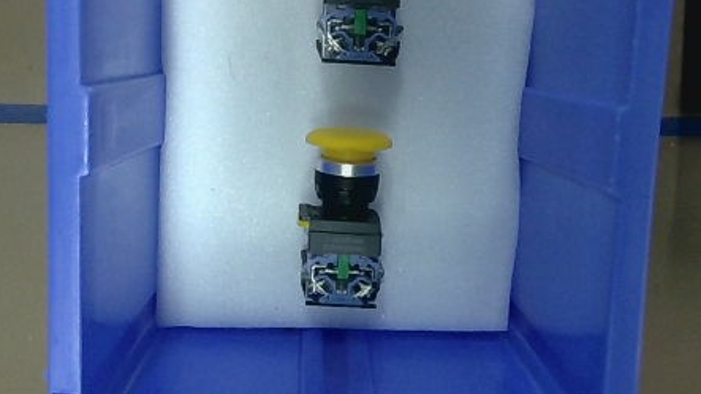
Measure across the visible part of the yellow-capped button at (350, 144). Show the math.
Real size ≈ 3.4 cm
Edge pixels: (314, 144), (391, 144)
Size in pixels = 391 − 314 = 77 px
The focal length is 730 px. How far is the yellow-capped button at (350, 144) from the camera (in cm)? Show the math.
Depth = focal length × real size / size in pixels = 730 × 3.4 / 77 = 32.2 cm
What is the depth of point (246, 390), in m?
0.305
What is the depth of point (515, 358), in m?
0.334
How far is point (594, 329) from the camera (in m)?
0.259
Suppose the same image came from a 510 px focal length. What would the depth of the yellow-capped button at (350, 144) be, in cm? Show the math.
Depth = focal length × real size / size in pixels = 510 × 3.4 / 77 = 22.5 cm
